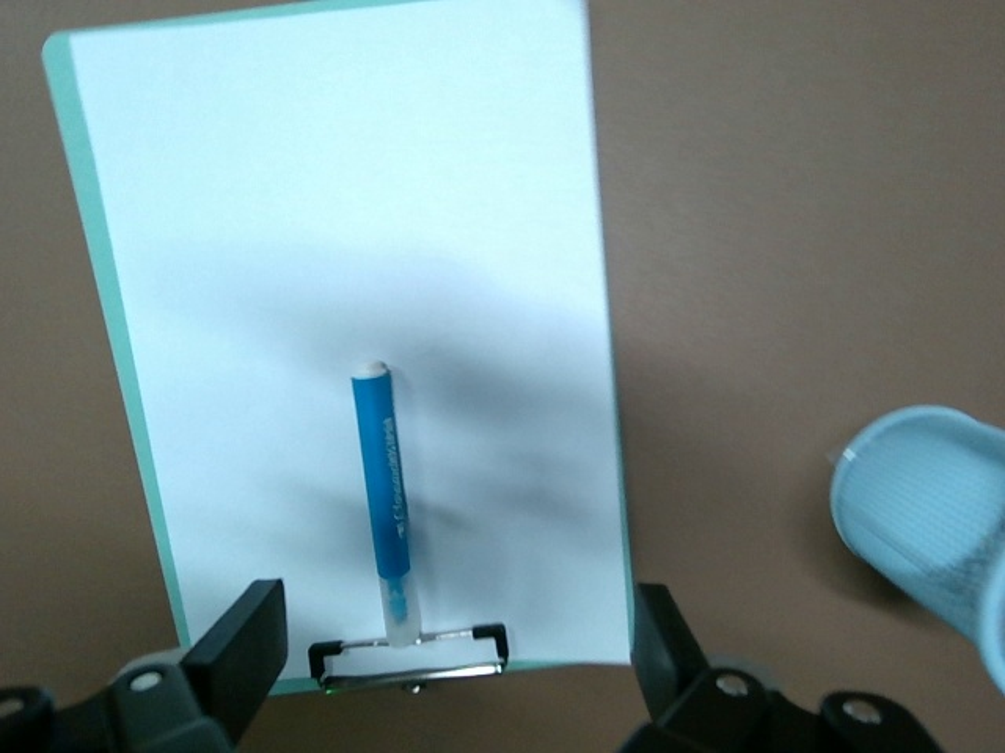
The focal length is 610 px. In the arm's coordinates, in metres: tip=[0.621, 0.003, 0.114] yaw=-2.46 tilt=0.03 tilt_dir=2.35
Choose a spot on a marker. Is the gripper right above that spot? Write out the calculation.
Marker: pixel (385, 502)
Going straight down, the gripper lands at: (479, 471)
Error right in the picture ≈ -0.042 m
Error up in the picture ≈ -0.010 m
Picture right, in the arm's axes = (cos(yaw), sin(yaw)) = (cos(-2.46), sin(-2.46)) = (-0.777, -0.630)
Picture up, in the arm's axes = (-sin(yaw), cos(yaw)) = (0.630, -0.777)
Move = error right * picture right + error up * picture up = -0.042 * (-0.777, -0.630) + (-0.010) * (0.630, -0.777) = (0.026, 0.034) m
Target = tip + move = (0.621, 0.003) + (0.026, 0.034) = (0.647, 0.037) m
Length of the move = sqrt(0.026^2 + 0.034^2) = 0.043 m
Lined up (within 0.02 m)? 0.043 >= 0.02, so no
